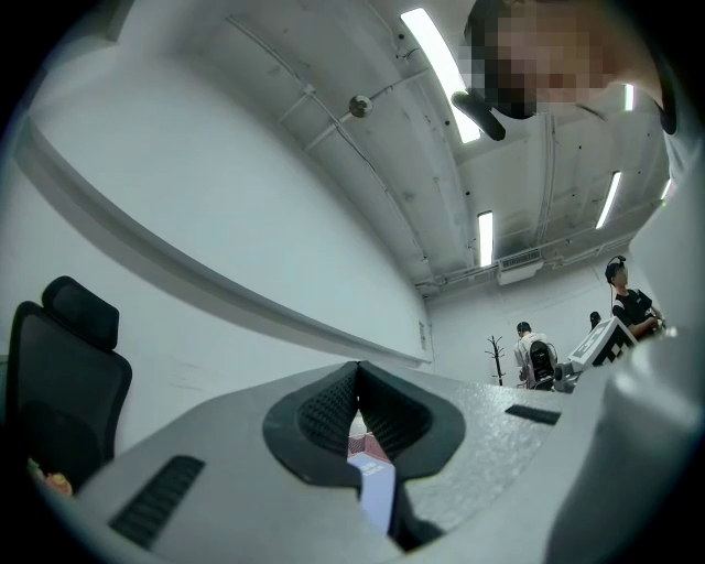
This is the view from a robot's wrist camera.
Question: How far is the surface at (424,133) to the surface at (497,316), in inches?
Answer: 155.1in

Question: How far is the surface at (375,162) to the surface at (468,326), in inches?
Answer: 153.8in

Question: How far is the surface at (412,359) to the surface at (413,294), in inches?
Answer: 54.7in

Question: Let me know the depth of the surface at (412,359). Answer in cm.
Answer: 267.2cm

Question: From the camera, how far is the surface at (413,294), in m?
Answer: 3.498m

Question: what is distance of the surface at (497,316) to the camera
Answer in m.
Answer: 3.131m

